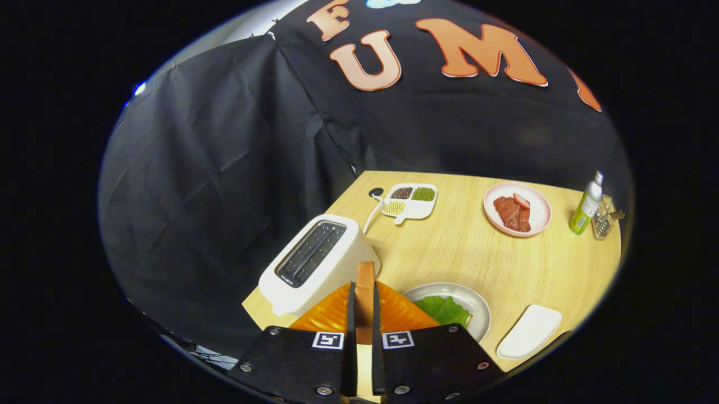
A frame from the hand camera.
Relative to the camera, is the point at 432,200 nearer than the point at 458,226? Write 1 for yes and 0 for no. 0
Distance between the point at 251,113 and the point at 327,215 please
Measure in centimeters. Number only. 77.2
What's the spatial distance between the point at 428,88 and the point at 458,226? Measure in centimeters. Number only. 52.3
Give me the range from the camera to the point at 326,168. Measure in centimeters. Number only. 100.1
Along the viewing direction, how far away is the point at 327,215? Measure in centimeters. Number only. 34.7
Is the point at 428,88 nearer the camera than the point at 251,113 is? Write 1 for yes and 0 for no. 1
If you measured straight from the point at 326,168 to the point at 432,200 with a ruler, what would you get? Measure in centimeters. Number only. 68.4
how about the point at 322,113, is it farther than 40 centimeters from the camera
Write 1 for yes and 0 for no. 1
